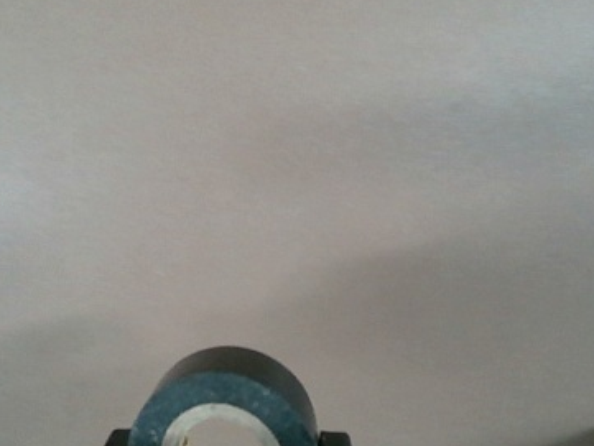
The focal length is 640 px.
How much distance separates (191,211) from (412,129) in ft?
0.335

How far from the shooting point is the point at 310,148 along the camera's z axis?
278mm

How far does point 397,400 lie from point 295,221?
9.6cm

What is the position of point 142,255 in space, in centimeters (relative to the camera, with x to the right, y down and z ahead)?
(-6.7, 1.4, 27.3)

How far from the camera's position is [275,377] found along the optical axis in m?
0.143

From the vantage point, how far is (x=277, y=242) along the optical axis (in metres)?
0.280

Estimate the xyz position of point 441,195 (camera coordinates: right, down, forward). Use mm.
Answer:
(64, -12, 286)

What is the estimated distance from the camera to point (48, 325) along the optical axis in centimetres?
27.1

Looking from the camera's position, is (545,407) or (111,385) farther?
(545,407)

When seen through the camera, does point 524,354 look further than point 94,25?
Yes

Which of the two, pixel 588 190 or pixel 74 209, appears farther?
pixel 588 190

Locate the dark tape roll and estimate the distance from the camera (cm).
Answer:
(222, 380), 13.5 cm

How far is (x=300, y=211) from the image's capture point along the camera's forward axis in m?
0.279

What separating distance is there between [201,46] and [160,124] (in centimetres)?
3.7

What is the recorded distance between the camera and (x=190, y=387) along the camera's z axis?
135 mm

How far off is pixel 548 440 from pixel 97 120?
0.253 m

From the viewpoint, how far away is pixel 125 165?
0.269 m

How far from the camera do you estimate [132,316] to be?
27.5cm
